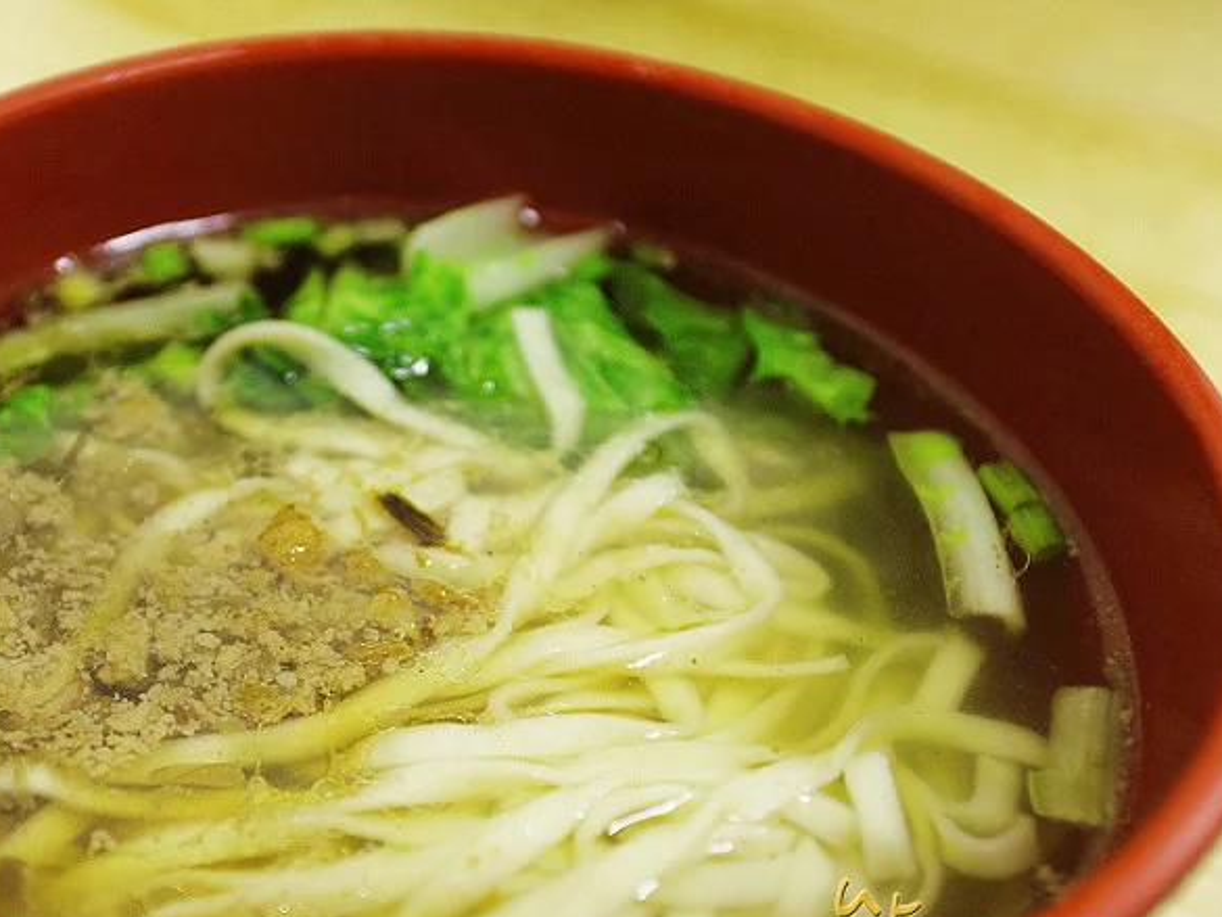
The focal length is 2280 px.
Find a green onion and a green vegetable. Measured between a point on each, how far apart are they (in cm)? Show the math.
Green onion: pixel (959, 527), depth ≈ 23.9 cm
Green vegetable: pixel (111, 326), depth ≈ 26.0 cm
Difference across the image ≈ 9.5 cm
Depth difference = 26.0 - 23.9 = 2.1 cm
Straight-line distance = √(difference across the image² + depth difference²) = √(9.5² + 2.1²) = 9.7 cm
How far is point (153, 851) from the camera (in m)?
0.206
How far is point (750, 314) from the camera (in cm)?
26.3
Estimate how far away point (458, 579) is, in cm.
23.4
